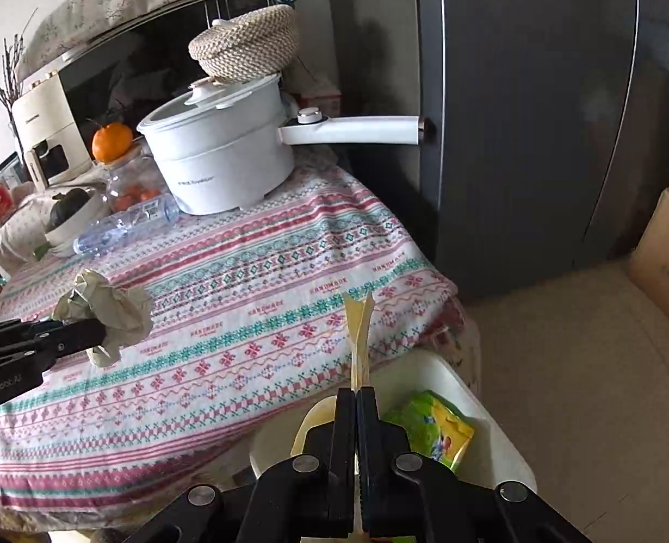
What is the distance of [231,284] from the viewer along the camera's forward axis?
0.387 m

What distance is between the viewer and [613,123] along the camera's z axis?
16.51 inches

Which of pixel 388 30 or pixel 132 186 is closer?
pixel 388 30

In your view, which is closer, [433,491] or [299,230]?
[433,491]

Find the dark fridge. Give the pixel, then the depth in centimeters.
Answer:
(543, 109), 39.1 centimeters

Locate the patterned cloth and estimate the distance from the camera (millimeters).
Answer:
(256, 277), 388 millimeters

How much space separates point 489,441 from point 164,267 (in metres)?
0.464

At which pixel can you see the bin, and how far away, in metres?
(494,435), 0.261 metres

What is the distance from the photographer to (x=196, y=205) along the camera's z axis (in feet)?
1.590

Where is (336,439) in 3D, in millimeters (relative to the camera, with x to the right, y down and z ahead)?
(0, 48, 87)

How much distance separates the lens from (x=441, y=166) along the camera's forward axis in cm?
43.7

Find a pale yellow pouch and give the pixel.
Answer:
(358,331)

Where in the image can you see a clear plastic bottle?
(128,229)

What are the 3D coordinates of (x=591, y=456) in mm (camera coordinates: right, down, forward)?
(470, 325, 406)

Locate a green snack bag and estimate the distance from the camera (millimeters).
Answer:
(433, 431), 334 millimeters

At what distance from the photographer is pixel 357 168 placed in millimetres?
895

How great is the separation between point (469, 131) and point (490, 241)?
22.7 cm

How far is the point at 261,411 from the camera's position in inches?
10.44

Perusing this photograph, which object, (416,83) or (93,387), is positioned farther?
(416,83)

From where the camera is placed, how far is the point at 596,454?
405 mm

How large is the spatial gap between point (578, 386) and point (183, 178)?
0.798m

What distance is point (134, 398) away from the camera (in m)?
0.291

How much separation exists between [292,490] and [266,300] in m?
0.302
